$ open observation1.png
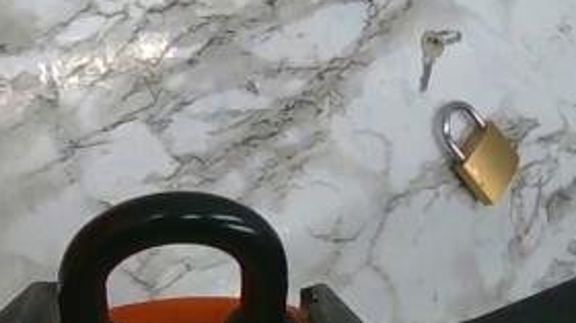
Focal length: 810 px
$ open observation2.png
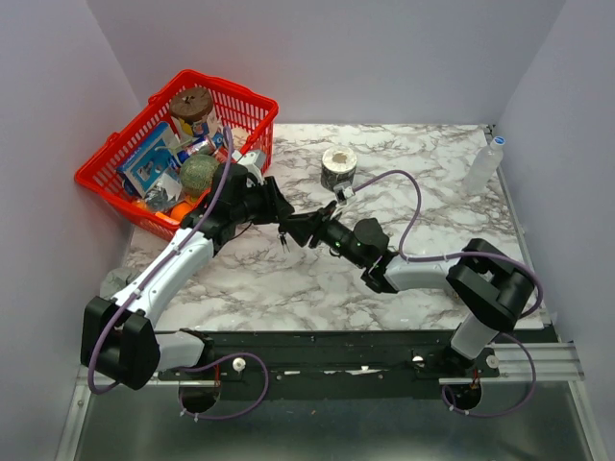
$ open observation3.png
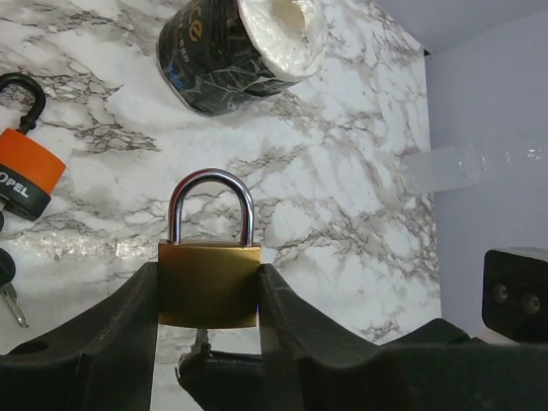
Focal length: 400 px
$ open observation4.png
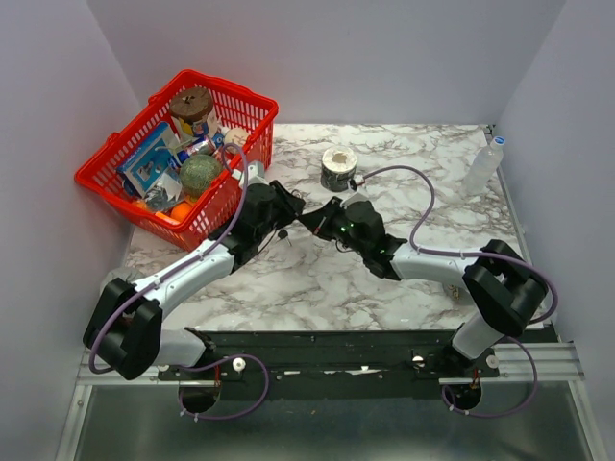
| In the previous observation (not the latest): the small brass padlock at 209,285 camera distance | 0.141 metres |
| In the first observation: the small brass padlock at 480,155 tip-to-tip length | 0.059 metres |
